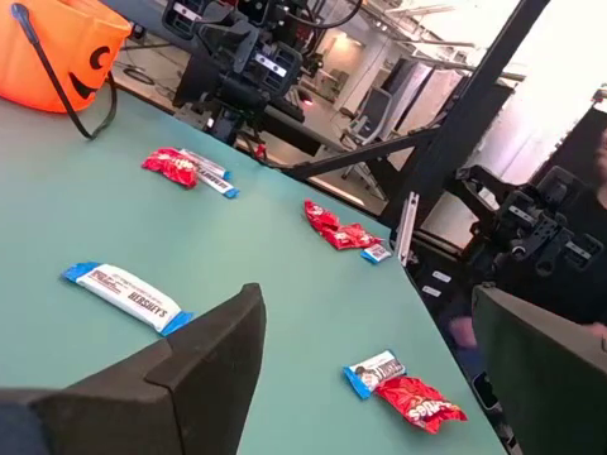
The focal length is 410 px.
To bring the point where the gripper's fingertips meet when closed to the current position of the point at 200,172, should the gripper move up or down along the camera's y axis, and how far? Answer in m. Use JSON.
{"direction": "up", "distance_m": 0.098}

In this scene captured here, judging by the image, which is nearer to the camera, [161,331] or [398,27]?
[161,331]

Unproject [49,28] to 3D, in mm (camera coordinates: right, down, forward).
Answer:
(-285, -225, 482)

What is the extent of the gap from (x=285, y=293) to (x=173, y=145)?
32.5 centimetres

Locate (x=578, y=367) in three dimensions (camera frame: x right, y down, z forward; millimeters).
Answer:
(45, 23, 63)

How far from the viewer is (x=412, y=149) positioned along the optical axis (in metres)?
0.807

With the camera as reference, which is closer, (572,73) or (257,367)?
(257,367)

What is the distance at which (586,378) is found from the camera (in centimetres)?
6.1

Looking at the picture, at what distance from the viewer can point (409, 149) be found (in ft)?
2.651

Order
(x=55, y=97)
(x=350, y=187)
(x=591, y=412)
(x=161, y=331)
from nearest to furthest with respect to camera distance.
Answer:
(x=591, y=412) → (x=161, y=331) → (x=55, y=97) → (x=350, y=187)

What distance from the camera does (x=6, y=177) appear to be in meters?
0.382

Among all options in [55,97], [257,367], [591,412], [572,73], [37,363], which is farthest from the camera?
[572,73]

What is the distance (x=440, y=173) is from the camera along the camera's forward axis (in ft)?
2.577

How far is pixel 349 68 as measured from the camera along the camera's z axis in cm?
472.4

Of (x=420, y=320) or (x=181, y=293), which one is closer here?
(x=181, y=293)

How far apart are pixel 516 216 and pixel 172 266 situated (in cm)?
60.7

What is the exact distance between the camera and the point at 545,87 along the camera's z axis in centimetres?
398.9

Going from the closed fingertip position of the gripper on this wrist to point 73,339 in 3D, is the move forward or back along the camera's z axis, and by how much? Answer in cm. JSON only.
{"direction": "forward", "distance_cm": 16.5}

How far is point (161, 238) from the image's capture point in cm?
42.0

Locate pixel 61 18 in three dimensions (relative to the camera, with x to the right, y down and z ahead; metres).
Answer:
(-0.272, -0.236, 0.481)

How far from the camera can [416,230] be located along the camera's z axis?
35.49 inches

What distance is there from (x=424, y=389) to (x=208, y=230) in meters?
0.289

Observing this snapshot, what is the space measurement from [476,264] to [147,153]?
2.300 ft

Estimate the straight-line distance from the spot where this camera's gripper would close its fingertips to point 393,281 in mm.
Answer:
538

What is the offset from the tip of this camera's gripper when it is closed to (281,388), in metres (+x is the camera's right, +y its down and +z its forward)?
(-0.035, 0.107, 0.216)

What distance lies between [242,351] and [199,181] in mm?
517

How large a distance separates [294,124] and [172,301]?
81.0 cm
